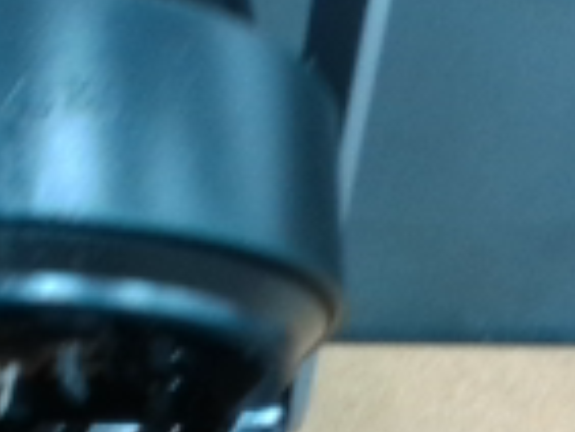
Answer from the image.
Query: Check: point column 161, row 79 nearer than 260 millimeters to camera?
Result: yes
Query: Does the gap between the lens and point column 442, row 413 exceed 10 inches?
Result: yes
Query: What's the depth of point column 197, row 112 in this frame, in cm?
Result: 16.4 centimeters
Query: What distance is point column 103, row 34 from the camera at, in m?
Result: 0.159 meters
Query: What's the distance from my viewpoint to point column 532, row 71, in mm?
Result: 605 millimeters
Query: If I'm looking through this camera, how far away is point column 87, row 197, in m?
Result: 0.152 meters
